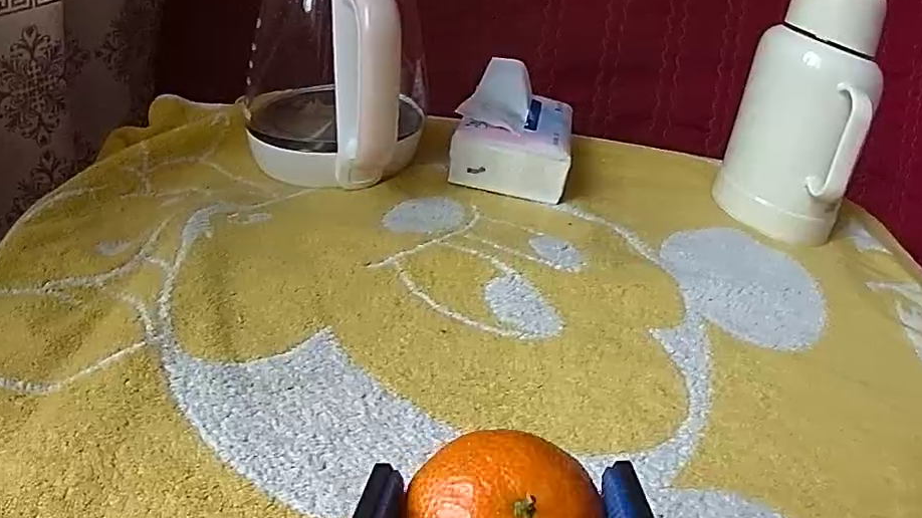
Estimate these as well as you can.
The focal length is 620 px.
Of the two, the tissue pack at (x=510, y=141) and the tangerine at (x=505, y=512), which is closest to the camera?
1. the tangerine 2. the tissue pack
1
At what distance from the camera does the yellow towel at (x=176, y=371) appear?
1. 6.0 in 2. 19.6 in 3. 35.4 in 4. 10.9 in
4
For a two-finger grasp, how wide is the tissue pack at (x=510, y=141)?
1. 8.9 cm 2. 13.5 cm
1
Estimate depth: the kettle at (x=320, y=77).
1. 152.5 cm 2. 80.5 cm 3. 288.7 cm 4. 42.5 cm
4
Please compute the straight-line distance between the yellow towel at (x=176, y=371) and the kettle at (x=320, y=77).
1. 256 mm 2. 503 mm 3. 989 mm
1
